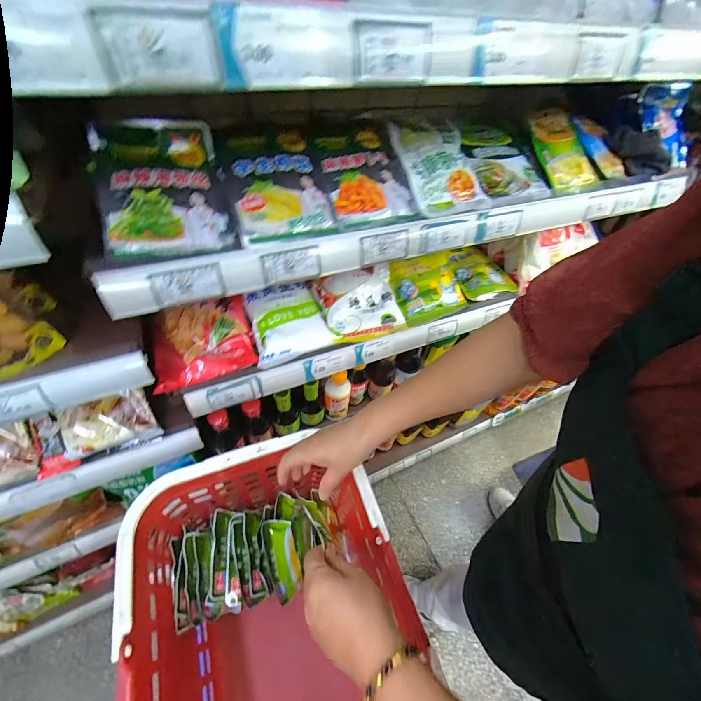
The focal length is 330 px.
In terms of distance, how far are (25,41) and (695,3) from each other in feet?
1.961

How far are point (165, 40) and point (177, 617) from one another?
0.583 metres

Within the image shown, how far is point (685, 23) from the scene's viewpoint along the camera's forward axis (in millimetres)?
348

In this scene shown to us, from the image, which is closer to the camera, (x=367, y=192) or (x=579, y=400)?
(x=579, y=400)

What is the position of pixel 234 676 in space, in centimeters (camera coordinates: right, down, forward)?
(-16.8, 47.4, 47.4)

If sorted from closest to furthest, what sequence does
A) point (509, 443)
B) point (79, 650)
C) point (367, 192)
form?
point (367, 192) → point (79, 650) → point (509, 443)

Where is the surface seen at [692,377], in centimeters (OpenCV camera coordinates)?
(18.5, 1.5, 17.7)

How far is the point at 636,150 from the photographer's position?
52.7 centimetres

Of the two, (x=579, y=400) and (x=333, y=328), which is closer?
(x=579, y=400)

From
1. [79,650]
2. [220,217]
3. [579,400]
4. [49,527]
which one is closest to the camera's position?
[579,400]

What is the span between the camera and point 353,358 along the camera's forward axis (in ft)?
1.763

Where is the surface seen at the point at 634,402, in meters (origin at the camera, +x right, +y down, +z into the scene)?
(0.183, 0.034, 0.211)

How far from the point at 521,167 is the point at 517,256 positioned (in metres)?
0.242

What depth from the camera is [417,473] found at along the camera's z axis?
1172 mm

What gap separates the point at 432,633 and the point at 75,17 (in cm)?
126.1

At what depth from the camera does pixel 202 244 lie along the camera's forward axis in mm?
319

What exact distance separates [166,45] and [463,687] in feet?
4.328

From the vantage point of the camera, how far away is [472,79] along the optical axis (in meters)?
0.277

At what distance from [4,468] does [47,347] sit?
0.231 m

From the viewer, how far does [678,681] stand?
153mm

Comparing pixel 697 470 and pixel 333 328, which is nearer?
pixel 697 470

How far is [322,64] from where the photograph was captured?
230 mm

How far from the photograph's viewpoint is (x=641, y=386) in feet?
0.676
